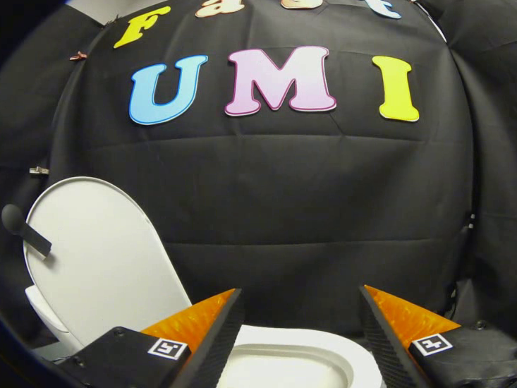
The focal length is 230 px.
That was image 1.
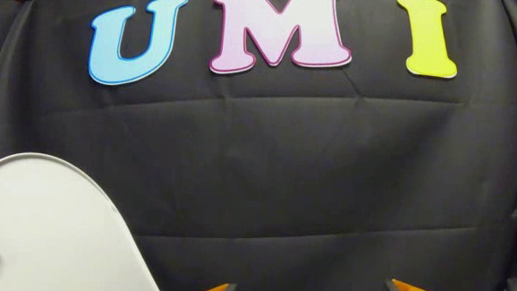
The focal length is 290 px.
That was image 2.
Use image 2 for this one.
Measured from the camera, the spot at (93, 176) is 728 mm away.
